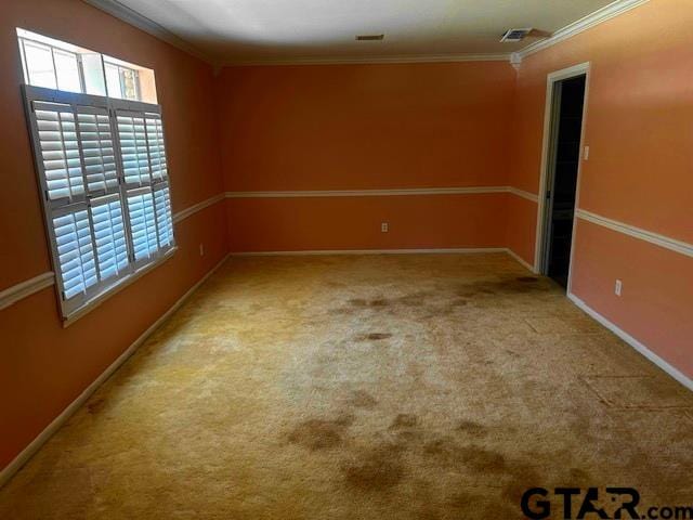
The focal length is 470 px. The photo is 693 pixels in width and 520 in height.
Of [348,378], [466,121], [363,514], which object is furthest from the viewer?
[466,121]

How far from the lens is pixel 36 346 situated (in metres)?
2.34

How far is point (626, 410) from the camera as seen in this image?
8.30ft

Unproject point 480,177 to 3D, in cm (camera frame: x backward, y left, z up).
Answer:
(-589, -166, 103)

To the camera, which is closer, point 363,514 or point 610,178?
point 363,514

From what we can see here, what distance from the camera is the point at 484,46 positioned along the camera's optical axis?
4969 millimetres

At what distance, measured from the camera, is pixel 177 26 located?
3.80 metres

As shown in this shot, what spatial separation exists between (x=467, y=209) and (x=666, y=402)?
368 centimetres

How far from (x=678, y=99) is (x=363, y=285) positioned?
2963mm

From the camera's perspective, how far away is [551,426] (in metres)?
2.40

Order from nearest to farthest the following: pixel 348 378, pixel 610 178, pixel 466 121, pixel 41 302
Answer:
pixel 41 302, pixel 348 378, pixel 610 178, pixel 466 121

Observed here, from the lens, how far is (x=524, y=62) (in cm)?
536

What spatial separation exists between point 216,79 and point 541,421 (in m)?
5.01

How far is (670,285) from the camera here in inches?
114

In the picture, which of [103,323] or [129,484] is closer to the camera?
[129,484]

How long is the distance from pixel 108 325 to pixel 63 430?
0.74 m

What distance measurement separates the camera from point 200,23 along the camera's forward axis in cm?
371

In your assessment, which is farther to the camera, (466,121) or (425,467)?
(466,121)

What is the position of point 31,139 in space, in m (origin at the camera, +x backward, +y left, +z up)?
(-2.30, 1.53, 0.59)

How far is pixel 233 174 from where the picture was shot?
19.3ft

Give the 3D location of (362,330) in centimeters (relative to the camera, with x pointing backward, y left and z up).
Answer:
(-367, -12, -55)

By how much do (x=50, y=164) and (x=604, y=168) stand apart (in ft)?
12.1

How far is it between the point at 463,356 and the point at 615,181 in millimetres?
1733
